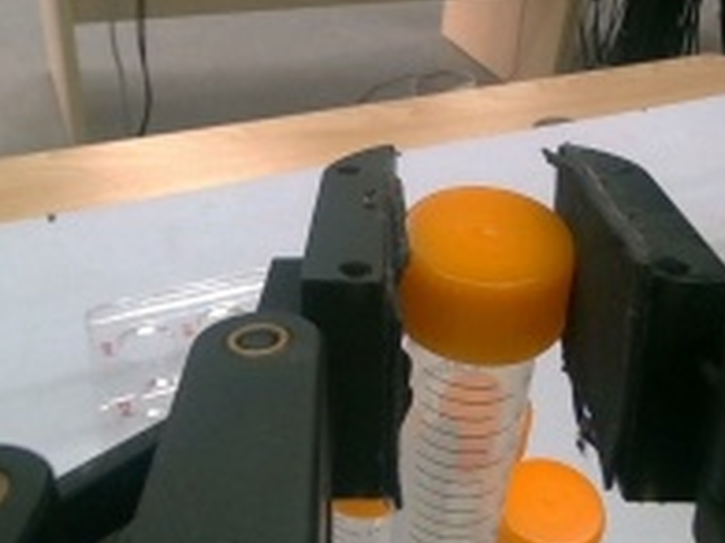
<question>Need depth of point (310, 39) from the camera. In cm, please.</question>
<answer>239 centimeters</answer>
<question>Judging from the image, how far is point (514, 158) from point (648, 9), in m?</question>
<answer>1.20 meters</answer>
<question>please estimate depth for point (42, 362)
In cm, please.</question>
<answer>33 centimeters</answer>
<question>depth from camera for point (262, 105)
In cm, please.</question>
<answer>200 centimeters</answer>
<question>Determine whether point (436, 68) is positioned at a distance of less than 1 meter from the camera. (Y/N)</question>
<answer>N</answer>
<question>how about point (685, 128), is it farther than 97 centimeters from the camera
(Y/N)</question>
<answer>N</answer>
